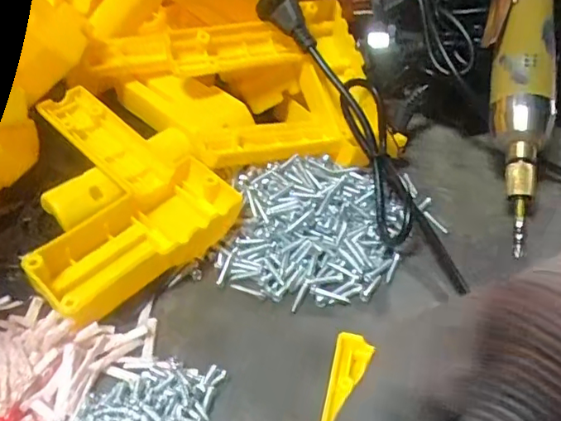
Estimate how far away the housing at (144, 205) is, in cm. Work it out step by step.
Endpoints: (37, 104), (194, 260)
Physical span: about 13.4 cm
Span in pixels = sqrt((194 - 37)^2 + (260 - 104)^2) = 221 px
Focal length: about 550 px
Depth = focal length * physical span / span in pixels = 550 * 13.4 / 221 = 33.3 cm
